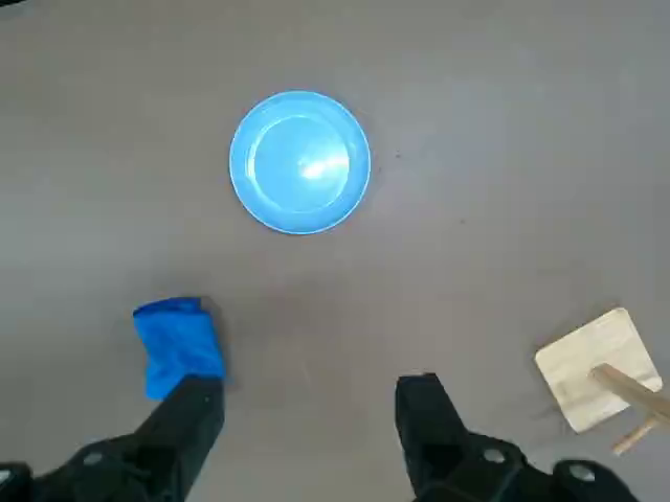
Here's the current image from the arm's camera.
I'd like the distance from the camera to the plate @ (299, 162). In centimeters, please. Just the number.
58.2
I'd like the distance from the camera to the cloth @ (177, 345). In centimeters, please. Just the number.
59.4
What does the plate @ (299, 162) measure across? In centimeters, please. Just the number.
19.9
